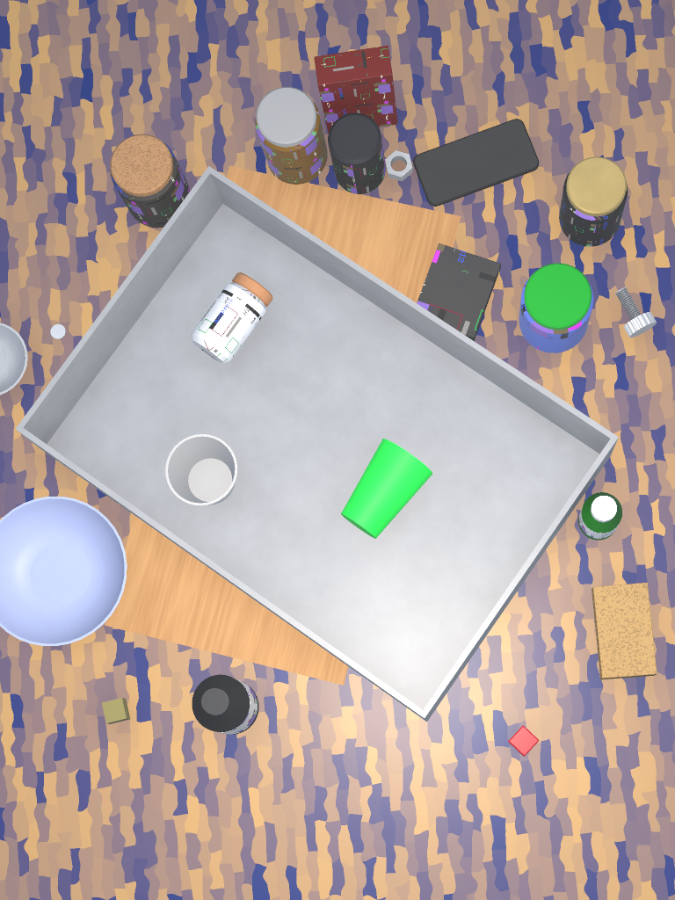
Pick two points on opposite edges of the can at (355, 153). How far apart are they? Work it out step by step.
Real span ≈ 6.4 cm
Edge pixels: (332, 158), (383, 148)
Apparent span = √((383 - 332)² + (158 - 148)²) = 52 px
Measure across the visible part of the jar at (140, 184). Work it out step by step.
Real span ≈ 8.0 cm
Edge pixels: (121, 196), (177, 163)
Apparent span = √((177 - 121)² + (196 - 163)²) = 65 px
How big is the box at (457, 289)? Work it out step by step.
Real span ≈ 9.3 cm
Edge pixels: (445, 322), (470, 254)
Apparent span = √((470 - 445)² + (322 - 254)²) = 72 px
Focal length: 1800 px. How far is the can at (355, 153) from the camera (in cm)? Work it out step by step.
Distance = focal length · real span / apparent span = 1800 · 6.4 / 52 = 221.5 cm
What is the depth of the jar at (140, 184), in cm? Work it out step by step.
Distance = focal length · real span / apparent span = 1800 · 8.0 / 65 = 221.5 cm
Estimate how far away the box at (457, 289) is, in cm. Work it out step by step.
Distance = focal length · real span / apparent span = 1800 · 9.3 / 72 = 232.5 cm
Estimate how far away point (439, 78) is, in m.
2.339
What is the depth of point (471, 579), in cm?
221.3
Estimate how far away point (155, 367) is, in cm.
229.2
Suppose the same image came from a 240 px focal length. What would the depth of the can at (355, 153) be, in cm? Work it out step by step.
Distance = focal length · real span / apparent span = 240 · 6.4 / 52 = 29.5 cm
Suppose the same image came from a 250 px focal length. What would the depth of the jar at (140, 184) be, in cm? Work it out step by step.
Distance = focal length · real span / apparent span = 250 · 8.0 / 65 = 30.8 cm
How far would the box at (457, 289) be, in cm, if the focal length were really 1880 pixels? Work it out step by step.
Distance = focal length · real span / apparent span = 1880 · 9.3 / 72 = 242.8 cm
